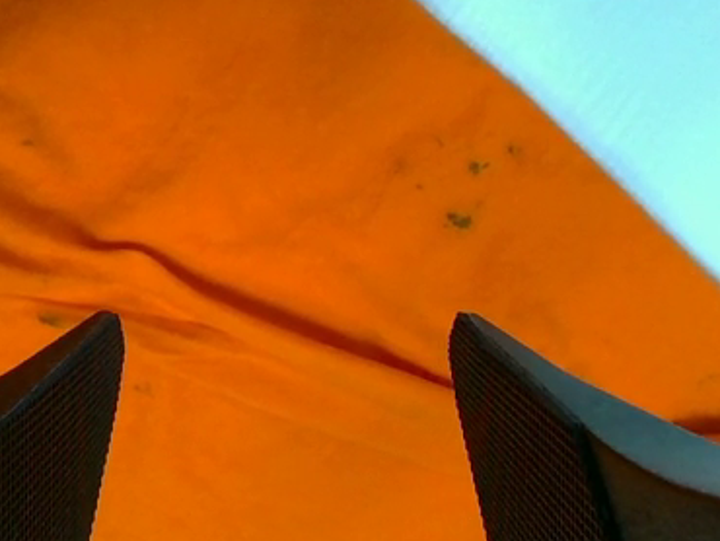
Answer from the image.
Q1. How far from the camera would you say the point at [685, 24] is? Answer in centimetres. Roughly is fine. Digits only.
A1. 25

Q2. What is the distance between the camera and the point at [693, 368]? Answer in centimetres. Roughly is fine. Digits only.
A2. 33

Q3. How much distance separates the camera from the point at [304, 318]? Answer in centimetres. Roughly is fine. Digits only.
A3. 28

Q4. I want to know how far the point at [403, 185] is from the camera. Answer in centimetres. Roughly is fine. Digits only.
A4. 26

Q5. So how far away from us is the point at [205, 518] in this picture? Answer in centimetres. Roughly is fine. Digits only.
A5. 32

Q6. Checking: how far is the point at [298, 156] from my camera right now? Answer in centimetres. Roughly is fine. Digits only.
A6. 24

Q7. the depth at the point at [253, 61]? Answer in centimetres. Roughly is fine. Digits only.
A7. 22

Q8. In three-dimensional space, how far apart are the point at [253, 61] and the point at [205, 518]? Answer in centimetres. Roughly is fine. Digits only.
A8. 20

